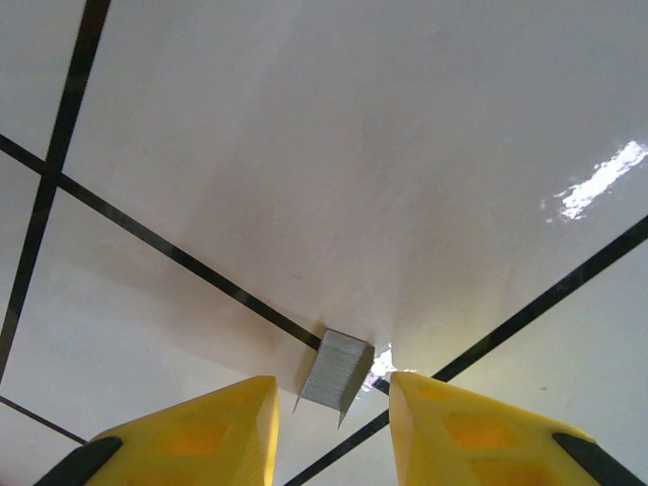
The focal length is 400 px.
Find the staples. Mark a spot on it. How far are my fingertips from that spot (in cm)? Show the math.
Where the fingertips would meet: at (332, 394), depth ≈ 9.3 cm
Staples: at (338, 366), depth ≈ 10.1 cm
Ahead = object depth - fingertip depth = 10.1 - 9.3 = 0.8 cm
Right of the fingertips ≈ 0.2 cm
Down from the fingertips ≈ -0.4 cm
Total distance = √(ahead² + right² + down²) = √(0.8² + 0.2² + (-0.4)²) = 0.9 cm
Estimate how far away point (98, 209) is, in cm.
9.0
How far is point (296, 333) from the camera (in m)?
0.098
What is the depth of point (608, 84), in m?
0.061
